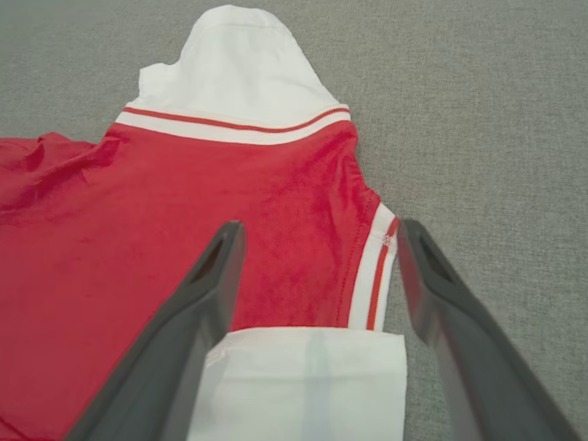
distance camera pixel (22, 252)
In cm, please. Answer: 24.6 cm.
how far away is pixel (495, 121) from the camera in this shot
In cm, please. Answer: 21.7 cm.
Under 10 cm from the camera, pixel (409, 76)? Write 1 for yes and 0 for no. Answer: 0
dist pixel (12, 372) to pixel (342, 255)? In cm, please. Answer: 19.3 cm.
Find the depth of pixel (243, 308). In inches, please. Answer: 7.7 in.
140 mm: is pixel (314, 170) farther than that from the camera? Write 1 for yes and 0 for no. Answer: 1
